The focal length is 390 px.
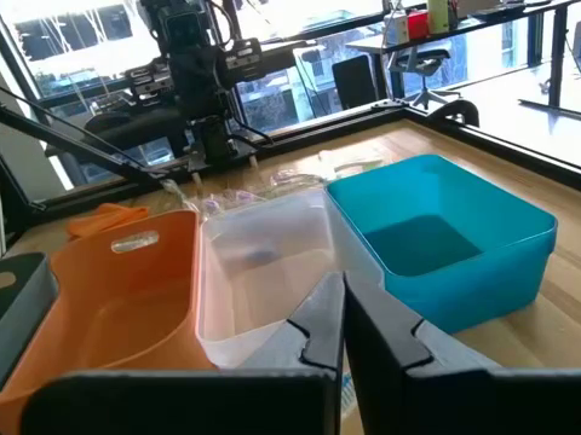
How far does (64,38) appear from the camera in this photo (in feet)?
10.29

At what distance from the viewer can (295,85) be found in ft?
11.72

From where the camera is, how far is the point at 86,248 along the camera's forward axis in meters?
0.40

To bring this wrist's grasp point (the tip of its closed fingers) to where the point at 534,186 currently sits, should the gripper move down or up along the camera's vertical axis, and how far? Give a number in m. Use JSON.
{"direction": "up", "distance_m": 0.053}

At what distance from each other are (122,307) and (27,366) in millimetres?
133

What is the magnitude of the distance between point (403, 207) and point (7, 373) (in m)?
0.37

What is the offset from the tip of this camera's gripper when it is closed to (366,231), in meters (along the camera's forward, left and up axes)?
(0.315, -0.067, 0.004)

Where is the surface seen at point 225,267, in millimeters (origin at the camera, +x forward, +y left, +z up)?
(409, 66, -52)

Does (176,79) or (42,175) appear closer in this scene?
(176,79)

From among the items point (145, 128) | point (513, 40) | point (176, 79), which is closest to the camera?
point (176, 79)

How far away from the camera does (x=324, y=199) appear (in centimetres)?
38.8

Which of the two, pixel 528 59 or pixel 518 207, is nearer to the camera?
pixel 518 207

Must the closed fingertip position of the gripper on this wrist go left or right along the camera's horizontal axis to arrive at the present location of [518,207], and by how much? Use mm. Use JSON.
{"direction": "right", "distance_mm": 159}

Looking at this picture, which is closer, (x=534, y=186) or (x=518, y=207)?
(x=518, y=207)

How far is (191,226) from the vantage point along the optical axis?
405mm

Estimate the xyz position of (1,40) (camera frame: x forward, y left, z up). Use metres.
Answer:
(2.963, 2.117, 1.303)

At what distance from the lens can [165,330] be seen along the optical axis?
0.37m

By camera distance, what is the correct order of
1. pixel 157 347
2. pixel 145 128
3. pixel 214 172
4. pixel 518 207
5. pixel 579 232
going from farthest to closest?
pixel 145 128, pixel 214 172, pixel 579 232, pixel 518 207, pixel 157 347

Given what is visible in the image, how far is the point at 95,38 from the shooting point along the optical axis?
3168 millimetres

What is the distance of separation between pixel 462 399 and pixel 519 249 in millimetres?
243

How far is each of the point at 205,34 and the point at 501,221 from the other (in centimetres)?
43.8

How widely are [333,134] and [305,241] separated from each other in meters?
0.40

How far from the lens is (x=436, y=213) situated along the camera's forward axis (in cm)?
41.8

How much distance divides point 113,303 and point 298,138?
1.528 ft

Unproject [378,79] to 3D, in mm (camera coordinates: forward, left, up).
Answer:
(2954, -674, 1059)

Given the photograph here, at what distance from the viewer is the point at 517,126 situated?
2.98 metres

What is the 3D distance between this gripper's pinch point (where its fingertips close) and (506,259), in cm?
18.8
